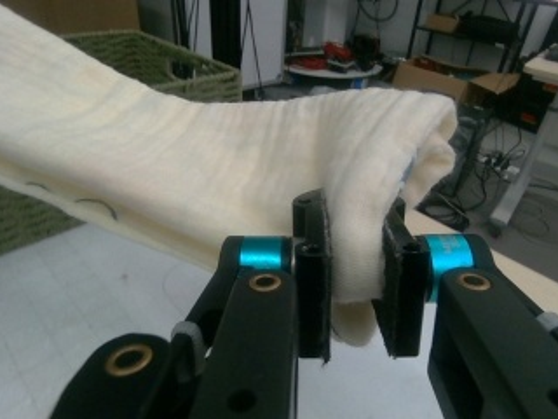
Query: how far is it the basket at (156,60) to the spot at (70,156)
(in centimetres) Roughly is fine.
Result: 47 cm
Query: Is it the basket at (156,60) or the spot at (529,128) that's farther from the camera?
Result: The spot at (529,128)
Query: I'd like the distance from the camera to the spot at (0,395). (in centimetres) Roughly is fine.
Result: 25 cm
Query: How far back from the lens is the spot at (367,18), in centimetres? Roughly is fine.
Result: 316 cm
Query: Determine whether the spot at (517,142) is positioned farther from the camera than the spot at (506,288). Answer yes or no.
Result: Yes
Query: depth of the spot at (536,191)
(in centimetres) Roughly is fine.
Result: 176 cm
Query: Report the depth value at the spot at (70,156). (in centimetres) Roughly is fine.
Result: 14 cm
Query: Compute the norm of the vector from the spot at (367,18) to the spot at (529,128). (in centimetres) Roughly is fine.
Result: 162 cm
